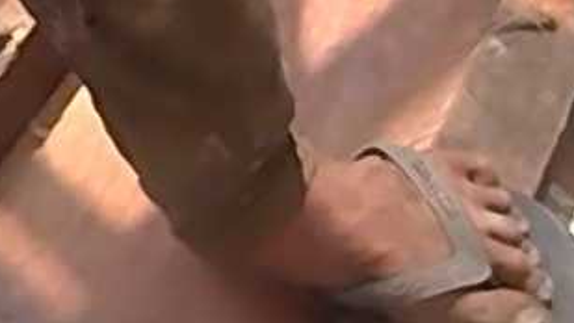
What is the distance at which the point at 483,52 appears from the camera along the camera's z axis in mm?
745

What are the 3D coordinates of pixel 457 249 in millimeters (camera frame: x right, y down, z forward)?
(91, 47, 616)

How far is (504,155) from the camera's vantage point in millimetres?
691

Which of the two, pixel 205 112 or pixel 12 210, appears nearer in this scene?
pixel 205 112

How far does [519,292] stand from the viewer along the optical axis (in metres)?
0.612

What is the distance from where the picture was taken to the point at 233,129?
1.913 ft

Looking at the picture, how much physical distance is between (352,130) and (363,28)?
9.1cm

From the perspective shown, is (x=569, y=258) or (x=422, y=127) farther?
(x=422, y=127)

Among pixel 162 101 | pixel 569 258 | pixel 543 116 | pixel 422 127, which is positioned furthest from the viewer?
pixel 422 127

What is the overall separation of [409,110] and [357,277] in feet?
0.640

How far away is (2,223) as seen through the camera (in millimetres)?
777

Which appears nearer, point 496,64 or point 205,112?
point 205,112

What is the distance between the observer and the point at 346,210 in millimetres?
628

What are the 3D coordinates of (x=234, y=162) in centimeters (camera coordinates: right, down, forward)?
(-2.6, 0.1, 60.0)

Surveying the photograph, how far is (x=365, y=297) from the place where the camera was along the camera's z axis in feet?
2.064

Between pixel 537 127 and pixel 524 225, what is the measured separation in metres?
0.082

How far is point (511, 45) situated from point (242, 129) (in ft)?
0.783

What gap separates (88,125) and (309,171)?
0.232 m

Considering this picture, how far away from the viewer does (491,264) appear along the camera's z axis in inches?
24.25

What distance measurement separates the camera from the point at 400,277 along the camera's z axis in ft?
2.003

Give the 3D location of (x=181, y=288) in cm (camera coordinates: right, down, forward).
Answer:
(-6.7, 8.1, 75.2)

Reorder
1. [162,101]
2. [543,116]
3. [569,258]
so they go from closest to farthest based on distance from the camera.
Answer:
1. [162,101]
2. [569,258]
3. [543,116]

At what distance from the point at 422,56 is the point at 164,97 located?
0.932 feet
